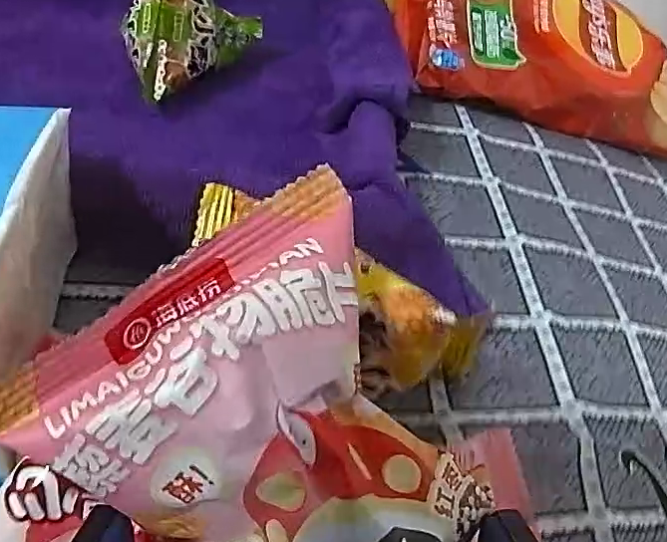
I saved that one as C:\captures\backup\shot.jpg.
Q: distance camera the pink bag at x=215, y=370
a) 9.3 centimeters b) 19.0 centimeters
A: a) 9.3 centimeters
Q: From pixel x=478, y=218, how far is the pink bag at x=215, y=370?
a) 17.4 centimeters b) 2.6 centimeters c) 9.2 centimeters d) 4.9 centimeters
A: a) 17.4 centimeters
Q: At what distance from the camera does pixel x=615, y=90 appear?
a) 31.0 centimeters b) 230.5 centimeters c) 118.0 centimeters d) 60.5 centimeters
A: a) 31.0 centimeters
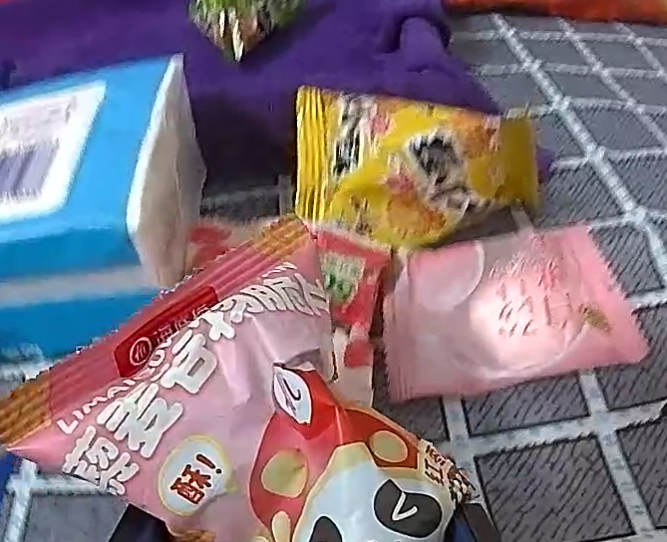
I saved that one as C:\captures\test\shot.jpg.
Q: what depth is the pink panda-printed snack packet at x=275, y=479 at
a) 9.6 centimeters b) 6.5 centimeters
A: a) 9.6 centimeters
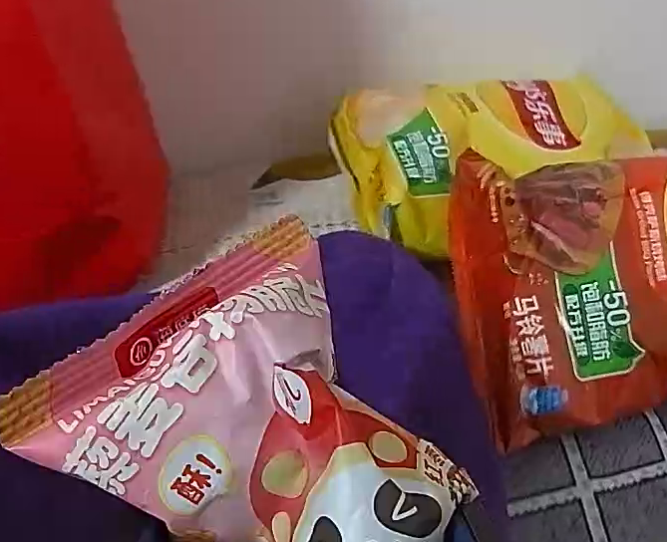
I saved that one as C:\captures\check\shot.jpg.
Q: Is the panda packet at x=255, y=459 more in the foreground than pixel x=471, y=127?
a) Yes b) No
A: a) Yes
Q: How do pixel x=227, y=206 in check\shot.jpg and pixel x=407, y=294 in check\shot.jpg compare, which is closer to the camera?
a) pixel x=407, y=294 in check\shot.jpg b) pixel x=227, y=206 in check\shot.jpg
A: a) pixel x=407, y=294 in check\shot.jpg
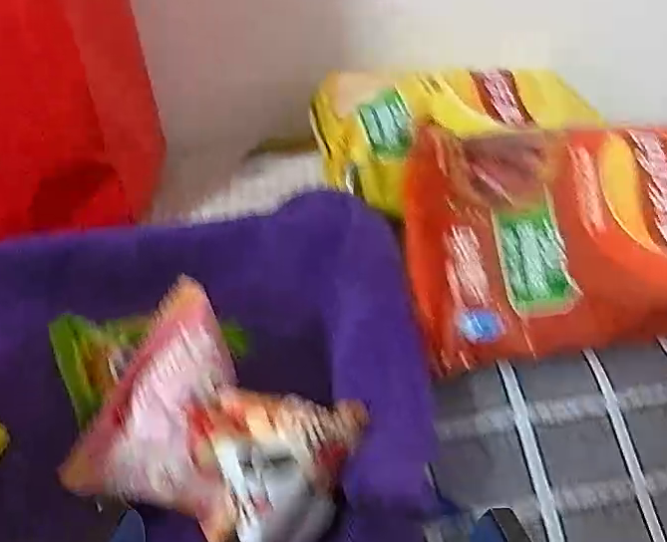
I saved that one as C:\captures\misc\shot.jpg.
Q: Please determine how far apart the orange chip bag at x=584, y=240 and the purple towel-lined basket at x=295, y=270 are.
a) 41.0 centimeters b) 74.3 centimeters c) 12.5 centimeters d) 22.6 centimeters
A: c) 12.5 centimeters
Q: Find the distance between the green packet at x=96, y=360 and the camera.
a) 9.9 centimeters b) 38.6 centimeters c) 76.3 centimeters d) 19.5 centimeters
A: d) 19.5 centimeters
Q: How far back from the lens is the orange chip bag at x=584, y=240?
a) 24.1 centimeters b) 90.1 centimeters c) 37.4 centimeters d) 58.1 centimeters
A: a) 24.1 centimeters
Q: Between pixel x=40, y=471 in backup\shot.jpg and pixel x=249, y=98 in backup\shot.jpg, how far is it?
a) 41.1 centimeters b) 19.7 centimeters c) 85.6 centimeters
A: b) 19.7 centimeters
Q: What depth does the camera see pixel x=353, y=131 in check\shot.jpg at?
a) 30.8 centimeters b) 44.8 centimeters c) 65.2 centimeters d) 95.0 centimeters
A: a) 30.8 centimeters
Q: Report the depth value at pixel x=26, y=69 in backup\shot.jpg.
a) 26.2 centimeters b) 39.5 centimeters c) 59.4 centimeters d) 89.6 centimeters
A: a) 26.2 centimeters
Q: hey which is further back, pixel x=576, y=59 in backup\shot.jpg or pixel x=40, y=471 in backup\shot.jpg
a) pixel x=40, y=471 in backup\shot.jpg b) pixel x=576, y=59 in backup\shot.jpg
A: b) pixel x=576, y=59 in backup\shot.jpg
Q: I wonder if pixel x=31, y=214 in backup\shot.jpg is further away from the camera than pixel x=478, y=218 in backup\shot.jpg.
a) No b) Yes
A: a) No
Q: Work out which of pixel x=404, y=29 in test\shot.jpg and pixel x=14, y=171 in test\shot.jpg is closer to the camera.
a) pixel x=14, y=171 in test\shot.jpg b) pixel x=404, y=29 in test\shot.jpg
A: a) pixel x=14, y=171 in test\shot.jpg
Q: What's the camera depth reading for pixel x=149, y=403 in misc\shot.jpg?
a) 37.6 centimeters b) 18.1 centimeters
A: b) 18.1 centimeters
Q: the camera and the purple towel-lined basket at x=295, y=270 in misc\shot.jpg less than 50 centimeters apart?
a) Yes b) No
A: a) Yes
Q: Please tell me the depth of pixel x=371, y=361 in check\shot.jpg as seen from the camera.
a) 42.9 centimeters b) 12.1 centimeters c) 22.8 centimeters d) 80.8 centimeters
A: c) 22.8 centimeters
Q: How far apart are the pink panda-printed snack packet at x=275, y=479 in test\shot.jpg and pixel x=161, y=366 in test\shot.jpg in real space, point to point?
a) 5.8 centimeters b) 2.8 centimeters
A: b) 2.8 centimeters
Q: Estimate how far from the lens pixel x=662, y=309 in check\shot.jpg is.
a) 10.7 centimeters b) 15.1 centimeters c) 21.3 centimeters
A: c) 21.3 centimeters
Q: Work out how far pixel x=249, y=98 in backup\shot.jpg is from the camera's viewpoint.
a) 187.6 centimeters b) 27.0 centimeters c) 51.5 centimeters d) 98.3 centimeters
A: b) 27.0 centimeters
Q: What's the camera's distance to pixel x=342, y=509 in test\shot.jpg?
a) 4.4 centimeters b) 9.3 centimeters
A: b) 9.3 centimeters
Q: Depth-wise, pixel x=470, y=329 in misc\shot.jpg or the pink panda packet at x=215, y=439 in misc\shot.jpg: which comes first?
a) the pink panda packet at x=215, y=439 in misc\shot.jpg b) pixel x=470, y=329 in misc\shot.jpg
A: a) the pink panda packet at x=215, y=439 in misc\shot.jpg
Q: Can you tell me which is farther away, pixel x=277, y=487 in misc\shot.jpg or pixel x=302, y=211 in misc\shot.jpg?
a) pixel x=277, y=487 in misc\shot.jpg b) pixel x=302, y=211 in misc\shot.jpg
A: b) pixel x=302, y=211 in misc\shot.jpg
